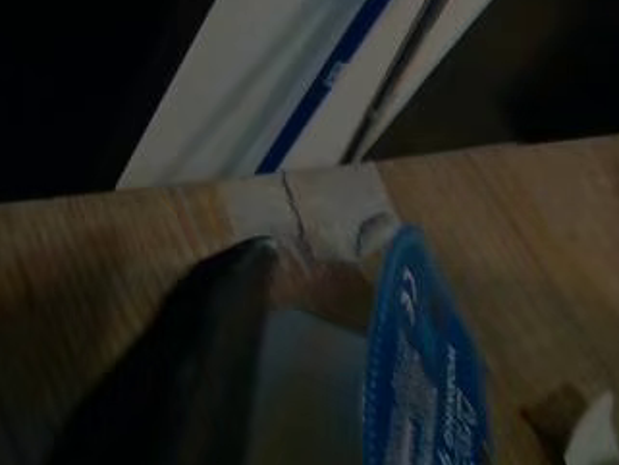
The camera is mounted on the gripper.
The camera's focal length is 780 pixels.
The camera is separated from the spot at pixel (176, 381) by 3 inches.
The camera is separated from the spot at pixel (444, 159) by 10 inches.
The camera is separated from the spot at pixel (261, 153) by 35 inches.
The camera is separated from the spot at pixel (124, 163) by 31 inches.
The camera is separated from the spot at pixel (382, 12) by 29 inches.
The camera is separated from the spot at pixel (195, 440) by 3 inches.
